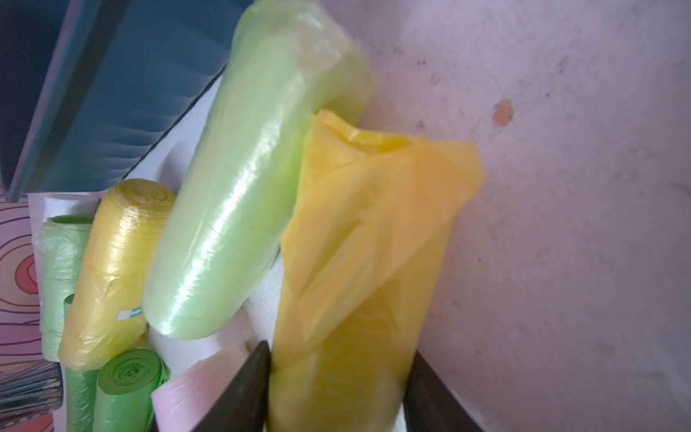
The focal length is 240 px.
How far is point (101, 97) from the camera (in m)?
0.13
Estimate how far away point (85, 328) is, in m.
0.19
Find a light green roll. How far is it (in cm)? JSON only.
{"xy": [296, 69], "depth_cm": 7.2}
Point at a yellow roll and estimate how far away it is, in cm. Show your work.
Pixel: (104, 324)
Edge pixels: (95, 369), (142, 179)
Size in the image = sqrt((142 - 95)^2 + (369 - 179)^2) = 196 px
Physical size: about 15.9 cm
Depth = focal length * physical size / size in the image = 240 * 15.9 / 196 = 19.5 cm
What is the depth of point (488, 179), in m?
0.08
